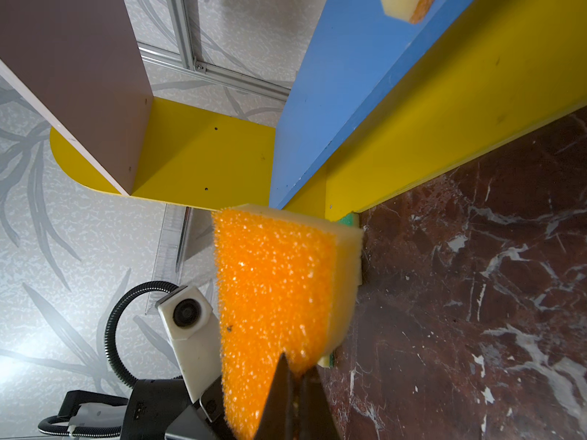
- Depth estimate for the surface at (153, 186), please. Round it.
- ~46 centimeters.
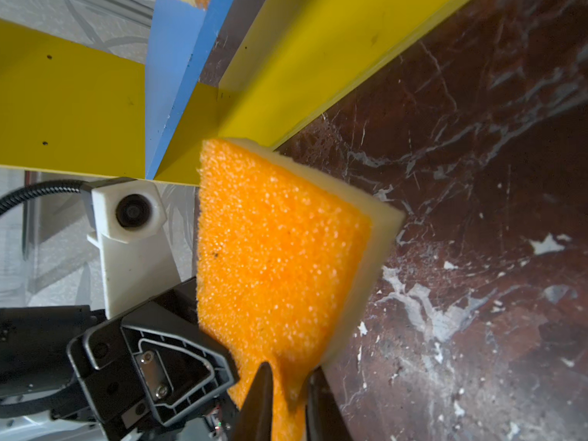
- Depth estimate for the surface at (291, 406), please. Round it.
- ~8 centimeters.
